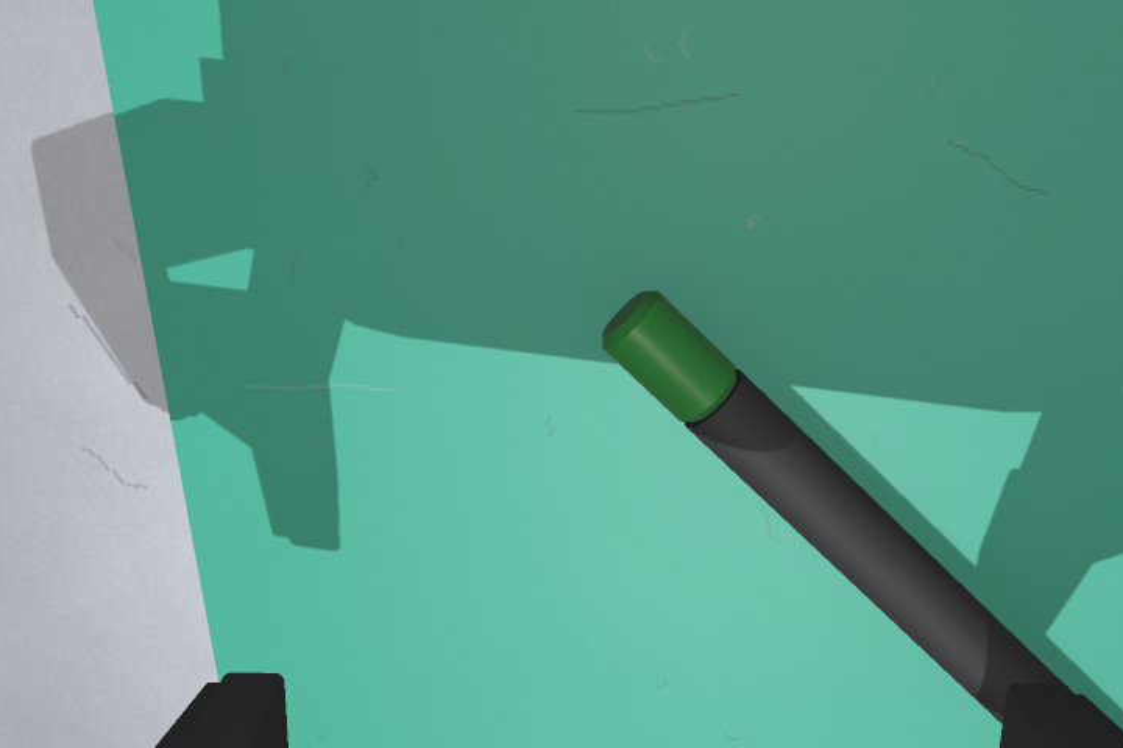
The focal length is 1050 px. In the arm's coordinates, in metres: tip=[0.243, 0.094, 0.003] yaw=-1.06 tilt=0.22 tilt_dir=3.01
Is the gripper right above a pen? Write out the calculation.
Pen: pixel (819, 499)
Going straight down, the gripper lands at: (652, 620)
Gap right in the image ≈ 0.018 m
Gap up in the image ≈ 0.024 m
Image right, in the arm's axes = (cos(yaw), sin(yaw)) = (cos(-1.06), sin(-1.06)) = (0.489, -0.872)
Image up, in the arm's axes = (-sin(yaw), cos(yaw)) = (0.872, 0.489)
Move = gap right · image right + gap up · image up = 0.018 · (0.489, -0.872) + 0.024 · (0.872, 0.489) = (0.030, -0.004) m
Goal = tip + move = (0.243, 0.094) + (0.030, -0.004) = (0.273, 0.090) m
Length of the move = √(0.030² + (-0.004)²) = 0.030 m
Lined up (within 0.02 m)? 0.030 ≥ 0.02, so no
